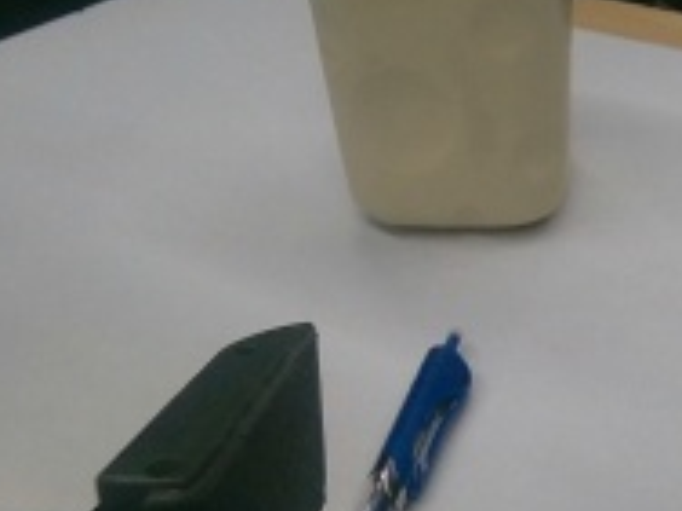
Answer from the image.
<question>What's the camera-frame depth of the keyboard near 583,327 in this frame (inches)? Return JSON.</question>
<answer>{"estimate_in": null}</answer>
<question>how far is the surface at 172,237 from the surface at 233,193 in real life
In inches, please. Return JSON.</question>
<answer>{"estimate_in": 1.4}</answer>
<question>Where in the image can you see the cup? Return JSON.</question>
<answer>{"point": [440, 52]}</answer>
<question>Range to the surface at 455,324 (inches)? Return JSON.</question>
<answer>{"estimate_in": 10.0}</answer>
